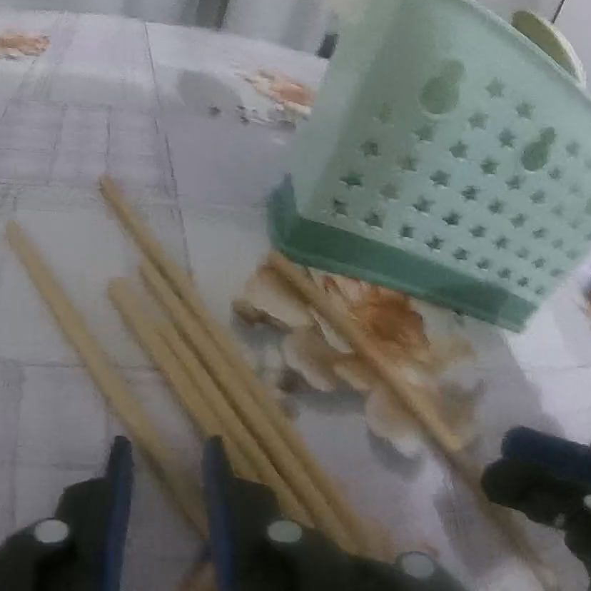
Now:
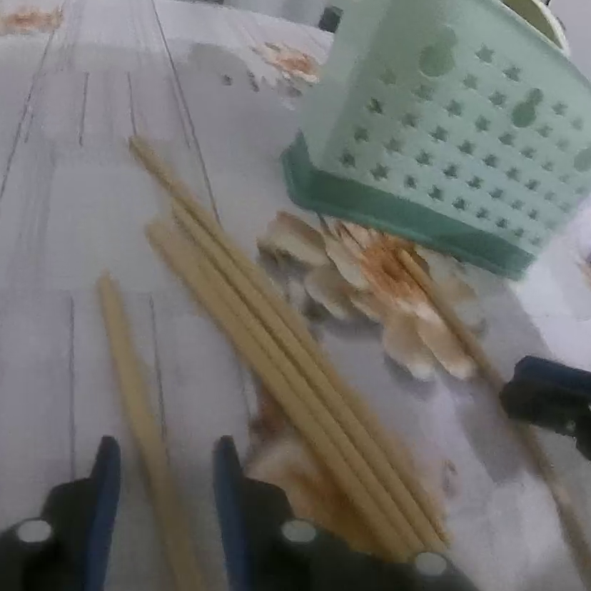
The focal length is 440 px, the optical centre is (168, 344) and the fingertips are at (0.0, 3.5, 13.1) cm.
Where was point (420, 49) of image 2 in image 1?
[423, 83]
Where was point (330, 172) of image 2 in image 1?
[317, 220]
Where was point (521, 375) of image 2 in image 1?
[510, 452]
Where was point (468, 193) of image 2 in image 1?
[470, 242]
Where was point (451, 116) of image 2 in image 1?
[454, 158]
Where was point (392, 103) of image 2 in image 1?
[389, 144]
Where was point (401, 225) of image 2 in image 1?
[395, 278]
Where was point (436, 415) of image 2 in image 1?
[419, 495]
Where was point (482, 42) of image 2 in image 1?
[493, 75]
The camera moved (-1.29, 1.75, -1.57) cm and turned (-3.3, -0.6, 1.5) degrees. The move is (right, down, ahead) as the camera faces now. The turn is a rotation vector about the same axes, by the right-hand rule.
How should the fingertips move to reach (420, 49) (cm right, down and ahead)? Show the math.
Same point in image 1: (423, 83)
Lens distortion: too large to triangulate
Depth ≈ 12.9 cm
Right of the camera ≈ 10.5 cm
Down from the camera ≈ -12.2 cm
From the fingertips = (right, down, depth) - fingertips = (10.5, -12.2, 12.9) - (0.0, 3.5, 13.1) = (10.5, -15.7, -0.2) cm
Between the fingers? no
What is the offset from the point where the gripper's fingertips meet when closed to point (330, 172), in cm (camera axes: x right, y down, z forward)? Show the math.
Same point in image 1: (317, 220)
Lens distortion: too large to triangulate
Depth ≈ 19.3 cm
Right of the camera ≈ 7.9 cm
Down from the camera ≈ -8.4 cm
From the fingertips = (right, down, depth) - fingertips = (7.9, -8.4, 19.3) - (0.0, 3.5, 13.1) = (7.9, -11.9, 6.2) cm
Between the fingers? no
